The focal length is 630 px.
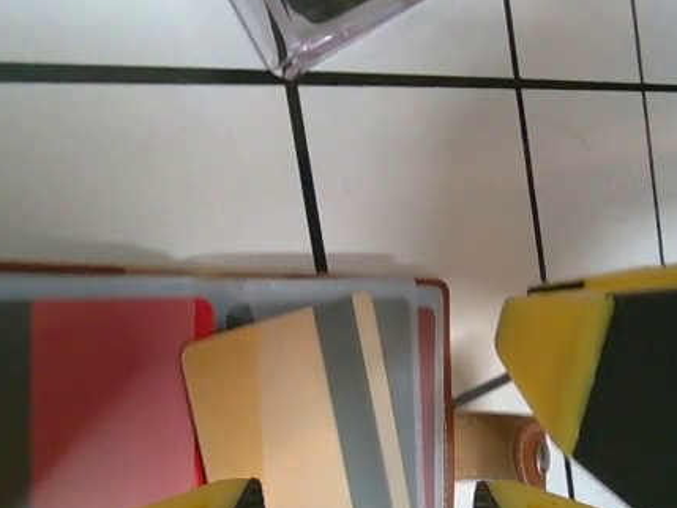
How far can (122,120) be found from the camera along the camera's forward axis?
0.134 meters

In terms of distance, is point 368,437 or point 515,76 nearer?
point 368,437

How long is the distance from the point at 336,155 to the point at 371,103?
0.021m

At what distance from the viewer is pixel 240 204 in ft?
0.493

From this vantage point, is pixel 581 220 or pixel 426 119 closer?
pixel 426 119

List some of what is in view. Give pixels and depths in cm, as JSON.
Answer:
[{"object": "tan-orange card", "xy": [317, 451], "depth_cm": 14.2}, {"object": "red card", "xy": [49, 422], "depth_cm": 11.1}]

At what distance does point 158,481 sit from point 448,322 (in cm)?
10.3

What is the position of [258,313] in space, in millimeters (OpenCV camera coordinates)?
(-18, 13, 140)

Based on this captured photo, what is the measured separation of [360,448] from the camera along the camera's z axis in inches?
5.91

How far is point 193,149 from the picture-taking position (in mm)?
144

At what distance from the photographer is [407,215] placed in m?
0.186

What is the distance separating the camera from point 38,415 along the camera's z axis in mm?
110

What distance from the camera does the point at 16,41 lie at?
122 mm

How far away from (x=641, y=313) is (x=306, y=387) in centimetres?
7.3

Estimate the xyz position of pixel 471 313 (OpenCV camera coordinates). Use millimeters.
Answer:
(43, 19, 201)

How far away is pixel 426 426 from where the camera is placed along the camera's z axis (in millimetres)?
174

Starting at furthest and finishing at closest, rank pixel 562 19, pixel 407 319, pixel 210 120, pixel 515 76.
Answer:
pixel 562 19 → pixel 515 76 → pixel 407 319 → pixel 210 120
